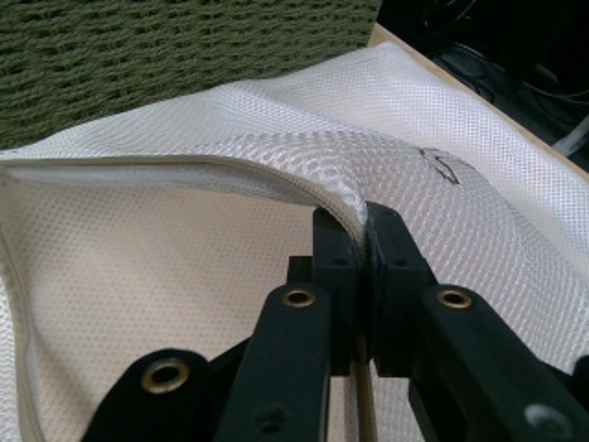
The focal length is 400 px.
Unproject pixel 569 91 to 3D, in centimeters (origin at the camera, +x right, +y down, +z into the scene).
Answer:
(114.8, -54.2, 159.1)

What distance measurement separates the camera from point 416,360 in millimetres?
76

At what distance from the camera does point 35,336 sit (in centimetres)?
21.8

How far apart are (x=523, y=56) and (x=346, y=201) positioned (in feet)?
5.748

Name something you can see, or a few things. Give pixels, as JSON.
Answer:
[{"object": "white mesh laundry bag", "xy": [159, 258]}]

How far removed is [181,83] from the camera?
298mm

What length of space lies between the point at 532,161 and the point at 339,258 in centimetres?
33.7

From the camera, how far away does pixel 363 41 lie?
0.407 metres

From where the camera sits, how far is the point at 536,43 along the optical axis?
4.676 ft

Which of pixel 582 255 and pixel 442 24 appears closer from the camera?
pixel 582 255

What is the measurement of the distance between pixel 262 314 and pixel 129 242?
21.0cm

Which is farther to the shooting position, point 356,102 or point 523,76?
point 523,76

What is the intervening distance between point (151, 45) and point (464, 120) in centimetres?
27.3

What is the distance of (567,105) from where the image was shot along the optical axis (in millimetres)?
1601

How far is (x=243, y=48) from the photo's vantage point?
0.315 m

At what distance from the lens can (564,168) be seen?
0.342 m

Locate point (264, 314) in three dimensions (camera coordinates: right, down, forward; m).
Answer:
(-0.005, 0.016, 0.069)

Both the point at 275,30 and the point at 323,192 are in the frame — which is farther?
the point at 275,30
